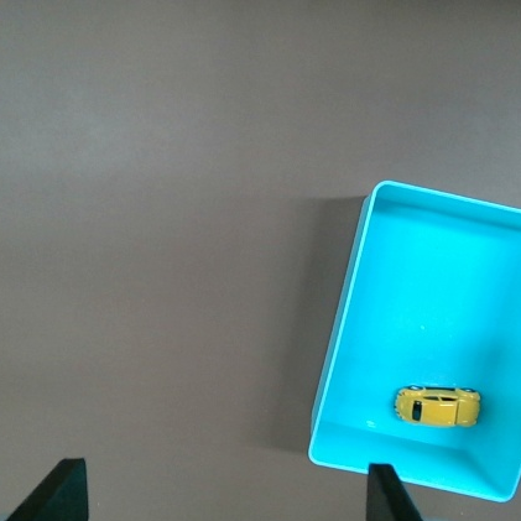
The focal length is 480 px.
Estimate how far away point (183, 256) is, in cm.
60.7
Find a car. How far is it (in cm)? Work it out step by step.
Location: (437, 407)
Opposite edges: (395, 406), (479, 409)
Apparent span = √((479 - 395)² + (409 - 406)²) = 84 px
Actual span ≈ 10.4 cm
Depth = focal length · actual span / apparent span = 480 · 10.4 / 84 = 59.4 cm
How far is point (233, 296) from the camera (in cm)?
61.3
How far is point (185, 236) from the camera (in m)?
0.603
